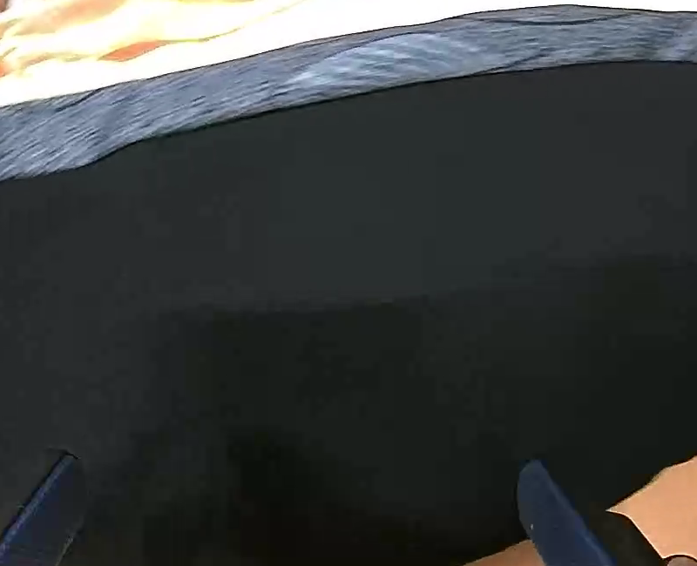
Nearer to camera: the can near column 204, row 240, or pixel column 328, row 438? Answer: Not visible
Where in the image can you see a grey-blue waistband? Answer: column 340, row 73
